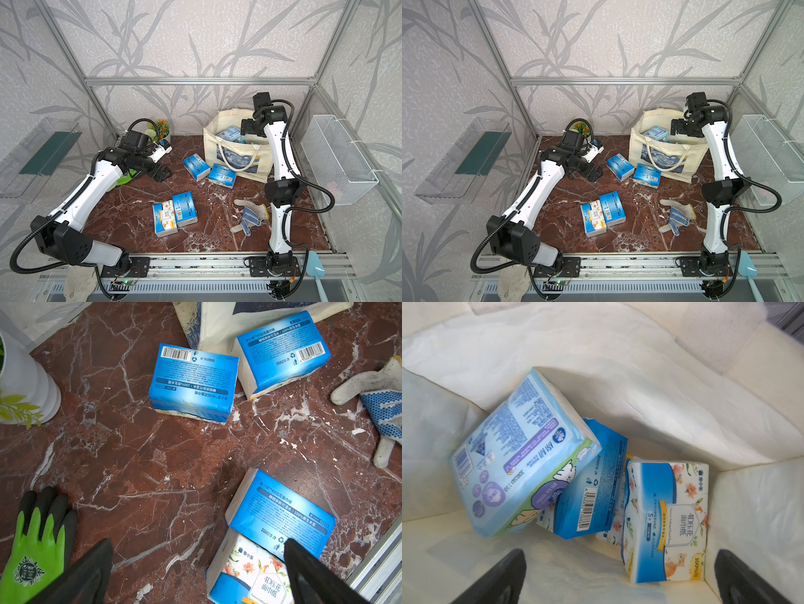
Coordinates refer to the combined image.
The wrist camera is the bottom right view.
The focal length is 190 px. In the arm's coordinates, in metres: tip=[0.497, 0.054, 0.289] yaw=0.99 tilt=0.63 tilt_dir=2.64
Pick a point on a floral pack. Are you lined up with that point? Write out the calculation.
Floral pack: at (665, 521)
Going straight down, the gripper lands at: (626, 510)
Offset right in the picture ≈ 0.044 m
Offset up in the picture ≈ -0.006 m
Picture right, in the arm's axes = (cos(yaw), sin(yaw)) = (cos(0.99), sin(0.99)) = (0.549, 0.836)
Picture up, in the arm's axes = (-sin(yaw), cos(yaw)) = (-0.836, 0.549)
Move = offset right × picture right + offset up × picture up = 0.044 × (0.549, 0.836) + (-0.006) × (-0.836, 0.549) = (0.029, 0.033) m
Goal = tip + move = (0.497, 0.054) + (0.029, 0.033) = (0.526, 0.087) m
Length of the move = √(0.029² + 0.033²) = 0.044 m
Lined up (within 0.02 m)? 0.044 ≥ 0.02, so no
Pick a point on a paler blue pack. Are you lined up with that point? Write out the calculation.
Paler blue pack: at (525, 458)
Going straight down, the gripper lands at: (626, 510)
Offset right in the picture ≈ -0.094 m
Offset up in the picture ≈ 0.053 m
Picture right, in the arm's axes = (cos(yaw), sin(yaw)) = (cos(0.99), sin(0.99)) = (0.549, 0.836)
Picture up, in the arm's axes = (-sin(yaw), cos(yaw)) = (-0.836, 0.549)
Move = offset right × picture right + offset up × picture up = -0.094 × (0.549, 0.836) + 0.053 × (-0.836, 0.549) = (-0.096, -0.049) m
Goal = tip + move = (0.497, 0.054) + (-0.096, -0.049) = (0.401, 0.005) m
Length of the move = √((-0.096)² + (-0.049)²) = 0.108 m
Lined up (within 0.02 m)? 0.108 ≥ 0.02, so no
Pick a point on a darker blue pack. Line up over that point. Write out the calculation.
Darker blue pack: at (588, 488)
Going straight down, the gripper lands at: (626, 510)
Offset right in the picture ≈ -0.046 m
Offset up in the picture ≈ 0.026 m
Picture right, in the arm's axes = (cos(yaw), sin(yaw)) = (cos(0.99), sin(0.99)) = (0.549, 0.836)
Picture up, in the arm's axes = (-sin(yaw), cos(yaw)) = (-0.836, 0.549)
Move = offset right × picture right + offset up × picture up = -0.046 × (0.549, 0.836) + 0.026 × (-0.836, 0.549) = (-0.047, -0.024) m
Goal = tip + move = (0.497, 0.054) + (-0.047, -0.024) = (0.450, 0.030) m
Length of the move = √((-0.047)² + (-0.024)²) = 0.053 m
Already lined up (within 0.02 m)? 0.053 ≥ 0.02, so no
